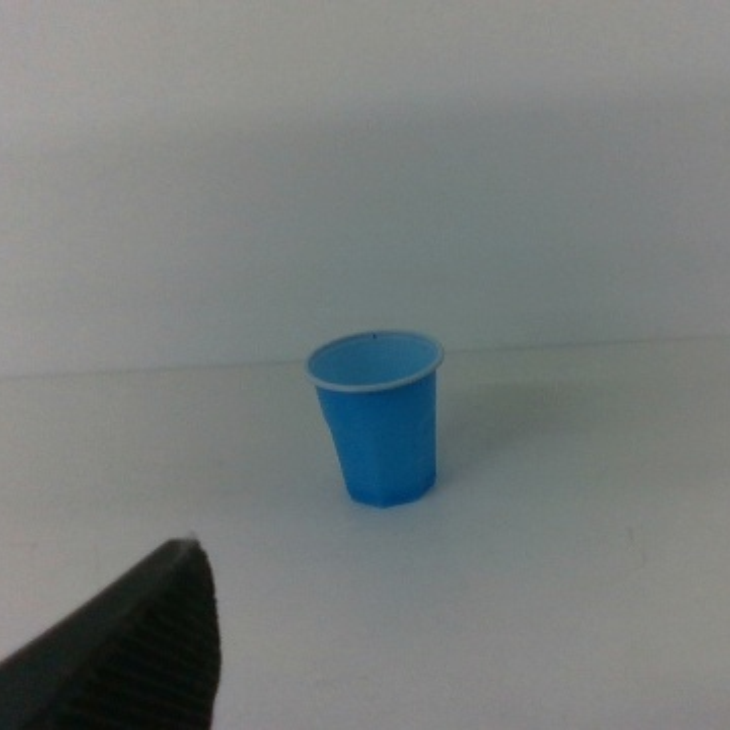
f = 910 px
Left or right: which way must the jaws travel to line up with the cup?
Left.
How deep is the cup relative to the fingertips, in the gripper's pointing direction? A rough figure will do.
~32 cm.
